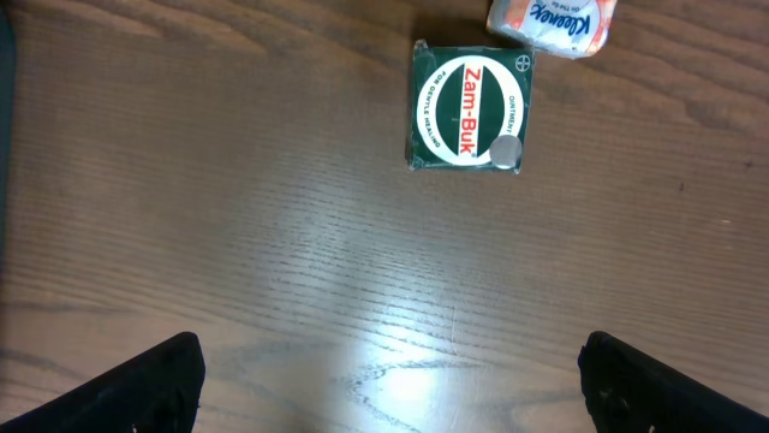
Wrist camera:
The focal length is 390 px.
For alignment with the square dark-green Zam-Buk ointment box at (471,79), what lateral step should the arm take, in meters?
Right 0.042m.
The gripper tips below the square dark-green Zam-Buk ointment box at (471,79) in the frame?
Yes.
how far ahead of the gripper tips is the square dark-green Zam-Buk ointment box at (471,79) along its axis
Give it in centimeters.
13.7cm.
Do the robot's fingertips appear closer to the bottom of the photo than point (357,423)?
No.
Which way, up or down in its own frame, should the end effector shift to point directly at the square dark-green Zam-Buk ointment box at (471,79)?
Up.
